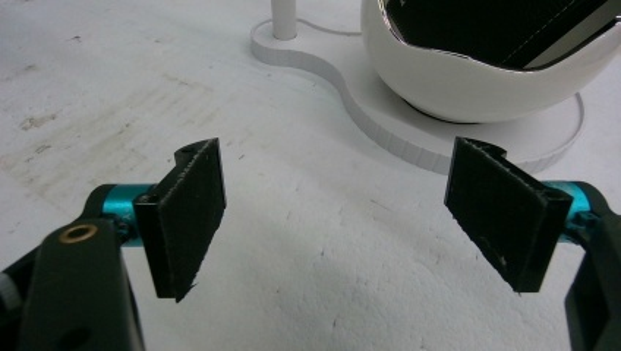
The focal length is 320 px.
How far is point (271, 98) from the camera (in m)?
0.235
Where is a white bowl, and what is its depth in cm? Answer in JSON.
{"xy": [469, 91], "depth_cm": 15.4}
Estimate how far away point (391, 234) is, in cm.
16.6
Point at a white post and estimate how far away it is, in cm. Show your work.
Position in the image: (281, 18)
Edge pixels: (272, 20), (295, 19)
Size in the image = sqrt((295 - 272)**2 + (20 - 19)**2) = 23 px
Real size ~ 1.9 cm
Distance from the camera = focal length * real size / size in the image = 320 * 1.9 / 23 = 26.4 cm
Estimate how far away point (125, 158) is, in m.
0.196
